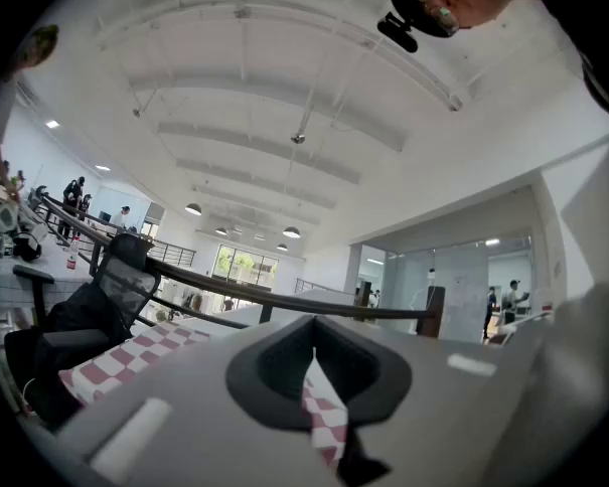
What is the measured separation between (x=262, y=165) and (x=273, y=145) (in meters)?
0.798

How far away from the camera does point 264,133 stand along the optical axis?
2776 millimetres

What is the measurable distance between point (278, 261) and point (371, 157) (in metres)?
4.881

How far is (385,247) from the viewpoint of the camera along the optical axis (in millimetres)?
3811

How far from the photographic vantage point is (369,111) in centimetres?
178.7

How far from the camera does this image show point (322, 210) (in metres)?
5.133

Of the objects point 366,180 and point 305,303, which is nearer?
point 305,303

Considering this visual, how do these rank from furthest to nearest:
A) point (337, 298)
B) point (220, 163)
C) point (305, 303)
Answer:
point (220, 163) → point (337, 298) → point (305, 303)

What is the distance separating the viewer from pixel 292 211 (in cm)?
555.1

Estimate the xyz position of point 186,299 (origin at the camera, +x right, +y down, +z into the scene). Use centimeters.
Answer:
(-481.5, 229.5, 514.4)

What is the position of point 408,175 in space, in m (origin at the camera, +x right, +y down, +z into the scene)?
(1.596, -1.050, 1.943)

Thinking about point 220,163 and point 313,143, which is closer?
point 313,143

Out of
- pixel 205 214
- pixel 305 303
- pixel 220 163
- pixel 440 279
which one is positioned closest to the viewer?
pixel 305 303

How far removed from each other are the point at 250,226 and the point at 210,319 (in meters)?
5.878

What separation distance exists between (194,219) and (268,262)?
3774 millimetres

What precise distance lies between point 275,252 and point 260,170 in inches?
129.78

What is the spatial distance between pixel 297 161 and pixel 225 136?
1.817 meters

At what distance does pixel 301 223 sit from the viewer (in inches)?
235.73

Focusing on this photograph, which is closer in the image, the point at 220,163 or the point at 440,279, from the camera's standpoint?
the point at 440,279

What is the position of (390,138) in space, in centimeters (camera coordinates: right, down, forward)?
(145.7, -180.6, 206.8)

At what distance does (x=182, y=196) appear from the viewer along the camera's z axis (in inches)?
188.67

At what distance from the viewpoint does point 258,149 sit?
2.997 meters

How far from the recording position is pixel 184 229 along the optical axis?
536.3 cm
